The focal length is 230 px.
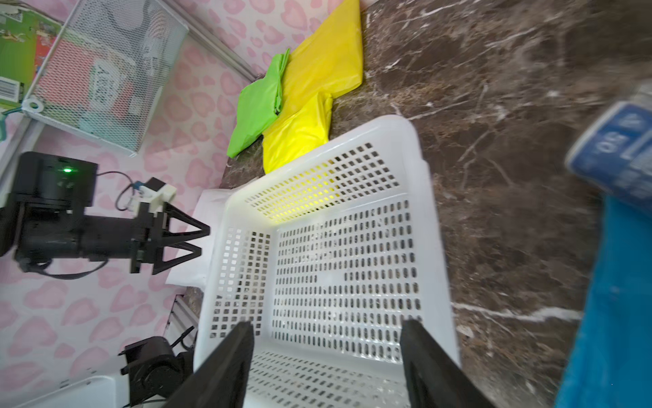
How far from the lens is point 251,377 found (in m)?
0.29

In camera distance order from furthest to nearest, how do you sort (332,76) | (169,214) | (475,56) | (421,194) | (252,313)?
(332,76) > (252,313) > (169,214) > (475,56) > (421,194)

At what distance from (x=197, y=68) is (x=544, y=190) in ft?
2.87

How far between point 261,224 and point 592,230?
1.400 ft

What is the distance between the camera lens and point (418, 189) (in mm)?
186

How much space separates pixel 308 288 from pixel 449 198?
237 mm

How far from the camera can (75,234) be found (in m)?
0.30

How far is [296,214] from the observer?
0.41m

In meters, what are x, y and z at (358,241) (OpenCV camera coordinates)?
(0.050, 0.050, 0.330)

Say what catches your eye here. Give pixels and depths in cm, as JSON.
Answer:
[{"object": "basket", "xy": [328, 328], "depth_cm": 32.2}]

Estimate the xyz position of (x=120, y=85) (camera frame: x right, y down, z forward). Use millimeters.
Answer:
(-461, -252, 519)

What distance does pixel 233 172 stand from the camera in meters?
0.69

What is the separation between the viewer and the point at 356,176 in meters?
0.30

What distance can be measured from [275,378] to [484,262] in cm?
27.2

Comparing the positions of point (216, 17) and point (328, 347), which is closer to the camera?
point (328, 347)

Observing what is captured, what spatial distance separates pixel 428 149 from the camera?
0.30m

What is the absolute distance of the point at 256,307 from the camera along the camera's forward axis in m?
0.40

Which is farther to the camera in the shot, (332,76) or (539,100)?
(332,76)
